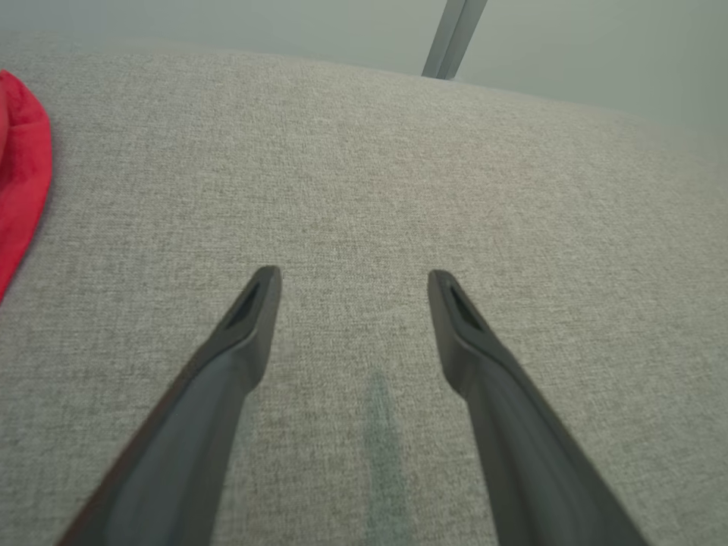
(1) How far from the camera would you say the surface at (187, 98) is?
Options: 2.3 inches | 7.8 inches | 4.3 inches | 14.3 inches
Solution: 7.8 inches
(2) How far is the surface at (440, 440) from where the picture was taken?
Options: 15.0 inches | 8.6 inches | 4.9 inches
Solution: 4.9 inches
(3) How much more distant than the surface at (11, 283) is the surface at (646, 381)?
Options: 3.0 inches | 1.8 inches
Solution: 1.8 inches
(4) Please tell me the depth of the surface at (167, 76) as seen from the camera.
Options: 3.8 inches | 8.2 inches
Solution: 8.2 inches
